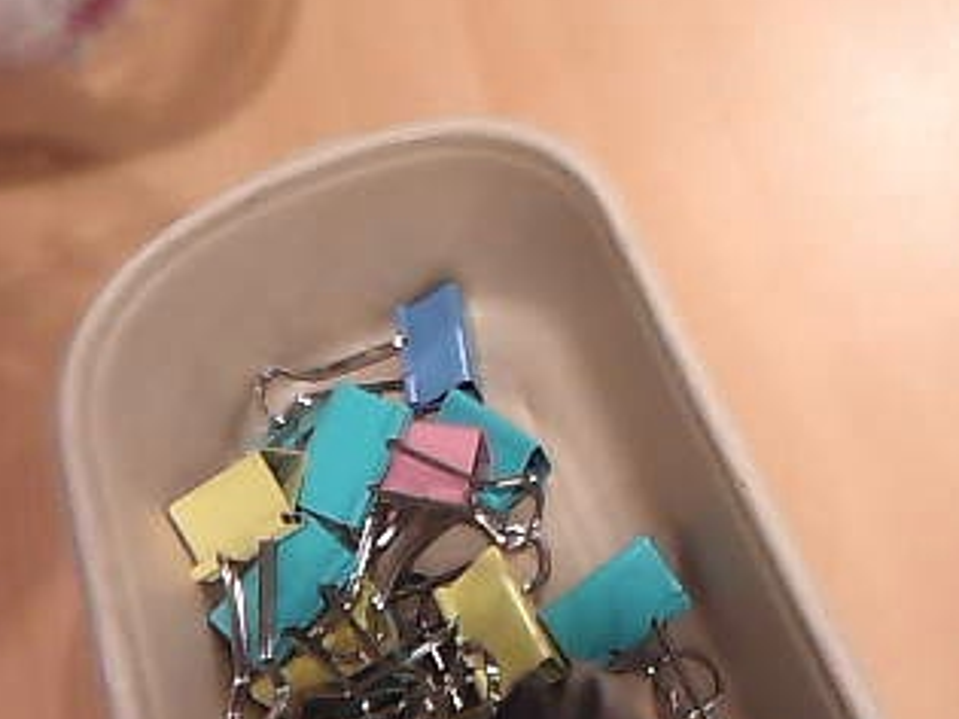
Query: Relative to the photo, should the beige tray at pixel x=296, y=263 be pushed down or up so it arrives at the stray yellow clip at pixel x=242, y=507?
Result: down
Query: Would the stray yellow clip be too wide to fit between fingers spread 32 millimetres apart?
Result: No
